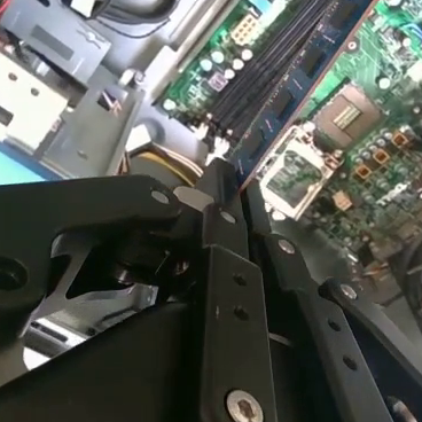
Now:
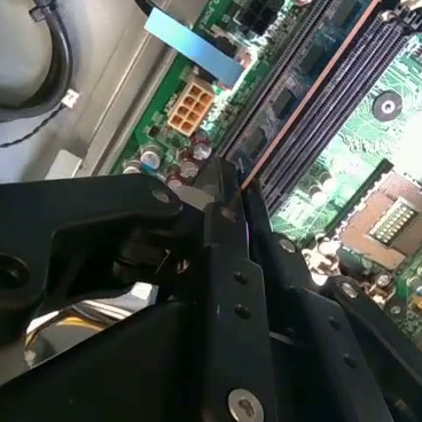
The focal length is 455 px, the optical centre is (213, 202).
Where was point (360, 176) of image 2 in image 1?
[332, 84]
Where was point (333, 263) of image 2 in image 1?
[309, 137]
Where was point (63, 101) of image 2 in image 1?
[170, 17]
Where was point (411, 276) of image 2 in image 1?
[354, 154]
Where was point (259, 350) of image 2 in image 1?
on the gripper
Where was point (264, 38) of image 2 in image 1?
out of view
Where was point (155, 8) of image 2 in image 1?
out of view
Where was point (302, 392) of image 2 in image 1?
on the gripper
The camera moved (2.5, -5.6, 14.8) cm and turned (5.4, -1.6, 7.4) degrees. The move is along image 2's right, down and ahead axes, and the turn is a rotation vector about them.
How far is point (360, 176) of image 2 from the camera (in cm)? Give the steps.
In image 1: (332, 84)
Lens distortion: small
With the camera's turn undone = (332, 84) rotated by (-5.4, 1.6, -7.4) degrees = (330, 113)
Disparity in y = 113 - 176 = -63 px
Pixels from centre = 113 - 202 = -89 px
Depth = (focal length * move down - pixels from centre * move ahead) / disparity = (455 * (-5.6) - (-89) * 14.8) / (-63) = (-2548 - (-1317.2)) / (-63) = -1230.8 / (-63) = 19.5 cm
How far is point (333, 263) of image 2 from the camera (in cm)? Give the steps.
In image 1: (309, 137)
Lens distortion: small
With the camera's turn undone = (309, 137) rotated by (-5.4, 1.6, -7.4) degrees = (315, 167)
Disparity in y = 167 - 263 = -96 px
Pixels from centre = 167 - 202 = -35 px
Depth = (focal length * move down - pixels from centre * move ahead) / disparity = (455 * (-5.6) - (-35) * 14.8) / (-96) = (-2548 - (-518)) / (-96) = -2030 / (-96) = 21.1 cm
